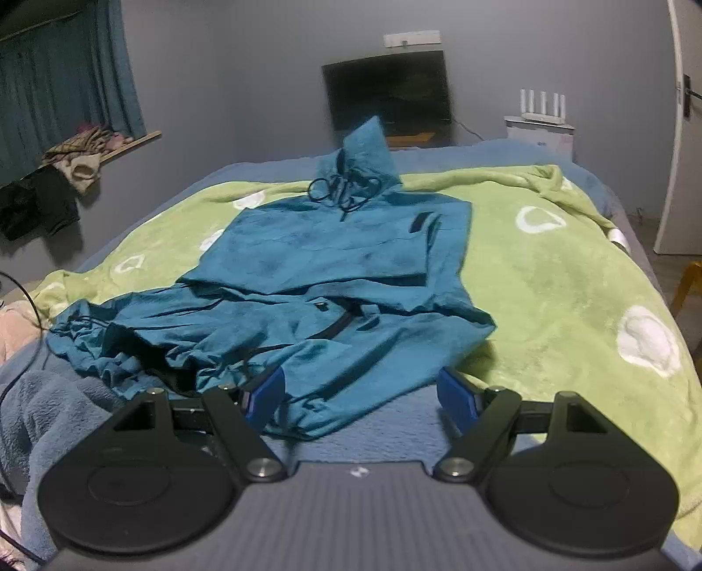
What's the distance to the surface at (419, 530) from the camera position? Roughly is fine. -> Roughly 4 cm.
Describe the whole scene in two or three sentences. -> A teal hooded garment is spread out on a bed covered with a light green blanket with white markings, with blue fabric beneath it. Behind the bed are a dark screen, a white device with upright antennas and a partly visible white door, while a teal curtain hangs on the left. A black gripper reaches in from the bottom of the view.
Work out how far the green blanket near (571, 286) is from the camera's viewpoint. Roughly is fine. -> About 43 cm from the camera.
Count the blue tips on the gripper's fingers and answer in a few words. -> Two blue tips
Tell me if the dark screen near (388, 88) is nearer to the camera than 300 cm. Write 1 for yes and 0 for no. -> 1
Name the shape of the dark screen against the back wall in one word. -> Rectangular
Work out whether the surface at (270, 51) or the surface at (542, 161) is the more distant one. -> The surface at (270, 51) is more distant.
